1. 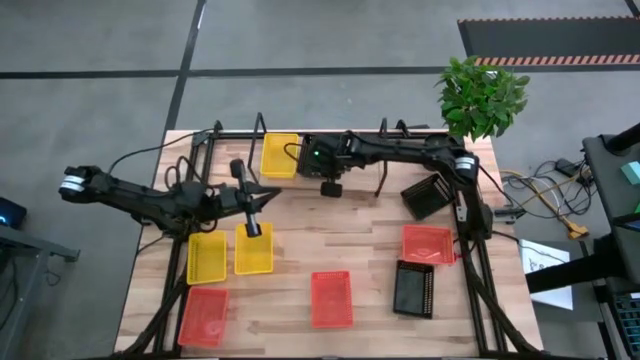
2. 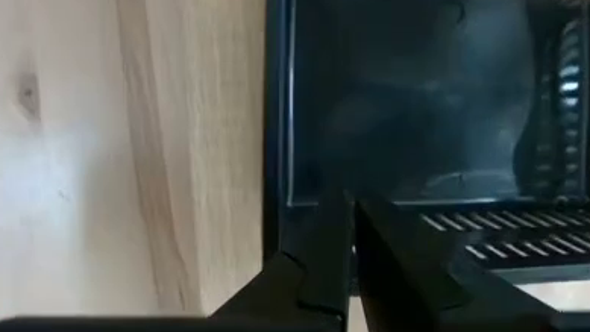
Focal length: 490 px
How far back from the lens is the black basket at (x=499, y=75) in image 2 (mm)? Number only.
225
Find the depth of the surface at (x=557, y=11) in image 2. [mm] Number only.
227
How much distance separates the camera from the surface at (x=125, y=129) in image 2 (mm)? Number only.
202
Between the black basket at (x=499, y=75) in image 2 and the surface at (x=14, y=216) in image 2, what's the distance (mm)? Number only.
214
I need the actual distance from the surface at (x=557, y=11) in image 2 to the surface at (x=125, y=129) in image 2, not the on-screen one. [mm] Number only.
204
